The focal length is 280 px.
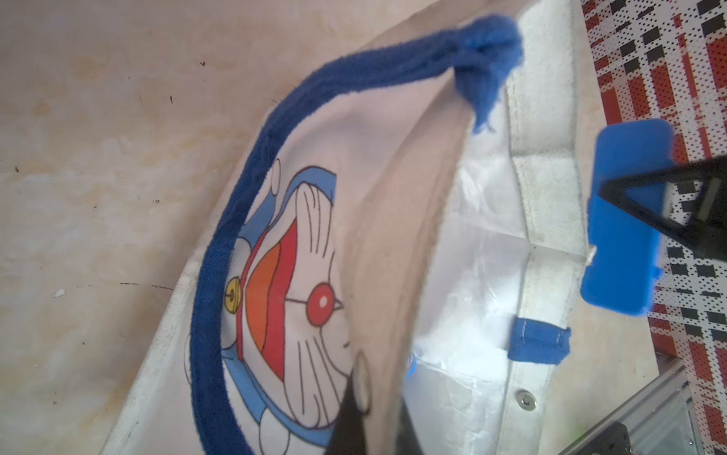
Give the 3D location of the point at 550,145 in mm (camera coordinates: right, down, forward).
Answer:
(123, -50, 176)

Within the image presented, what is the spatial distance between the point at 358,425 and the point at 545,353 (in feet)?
0.779

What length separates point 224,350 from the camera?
17.6 centimetres

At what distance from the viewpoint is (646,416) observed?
1.599 ft

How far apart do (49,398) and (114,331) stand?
2.50 inches

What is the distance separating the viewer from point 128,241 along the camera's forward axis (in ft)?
0.864

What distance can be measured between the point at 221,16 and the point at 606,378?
747 millimetres

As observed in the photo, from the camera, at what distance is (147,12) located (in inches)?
10.89

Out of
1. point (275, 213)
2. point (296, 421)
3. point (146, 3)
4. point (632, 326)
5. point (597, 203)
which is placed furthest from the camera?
point (632, 326)

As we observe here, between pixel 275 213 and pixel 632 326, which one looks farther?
pixel 632 326

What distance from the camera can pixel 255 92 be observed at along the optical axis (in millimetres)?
305

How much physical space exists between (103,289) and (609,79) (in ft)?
2.762

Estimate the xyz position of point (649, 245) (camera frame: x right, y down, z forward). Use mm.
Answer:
(229, 13, 215)

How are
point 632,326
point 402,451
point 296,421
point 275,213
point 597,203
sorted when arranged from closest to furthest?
point 402,451 < point 296,421 < point 275,213 < point 597,203 < point 632,326

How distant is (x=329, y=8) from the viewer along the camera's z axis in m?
0.338

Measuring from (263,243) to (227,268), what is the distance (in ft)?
0.149

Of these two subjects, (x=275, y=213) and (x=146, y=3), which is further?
(x=146, y=3)

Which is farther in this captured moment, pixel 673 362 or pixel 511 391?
pixel 673 362

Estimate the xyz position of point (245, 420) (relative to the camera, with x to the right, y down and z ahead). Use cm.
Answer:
(-6.1, 9.4, 14.8)

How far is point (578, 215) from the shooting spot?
201 mm

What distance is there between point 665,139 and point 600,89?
1.478 feet

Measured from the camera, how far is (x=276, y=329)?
142 mm

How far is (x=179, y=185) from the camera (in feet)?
0.912
